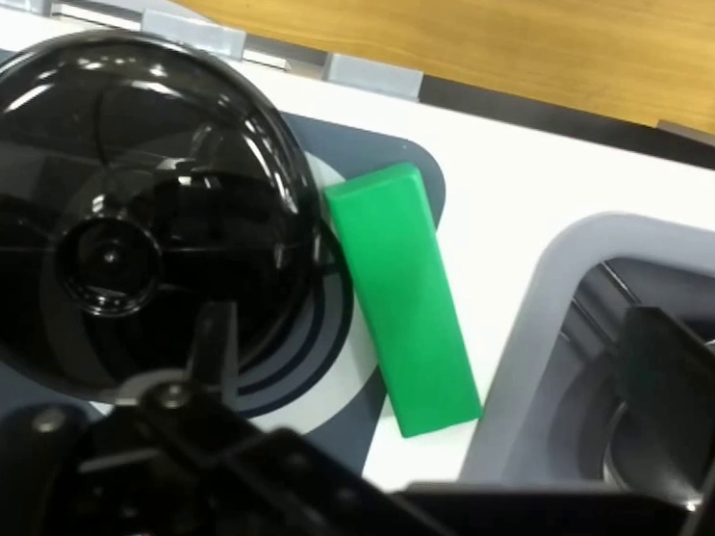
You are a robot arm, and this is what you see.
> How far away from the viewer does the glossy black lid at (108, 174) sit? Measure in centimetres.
20.2 centimetres
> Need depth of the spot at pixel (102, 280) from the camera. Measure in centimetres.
20.3 centimetres
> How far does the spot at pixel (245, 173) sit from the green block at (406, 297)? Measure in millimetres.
64 millimetres
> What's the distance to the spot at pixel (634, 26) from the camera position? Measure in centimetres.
74.0 centimetres
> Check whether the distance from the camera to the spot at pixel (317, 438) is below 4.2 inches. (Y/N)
N
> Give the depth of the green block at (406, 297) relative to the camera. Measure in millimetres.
225 millimetres
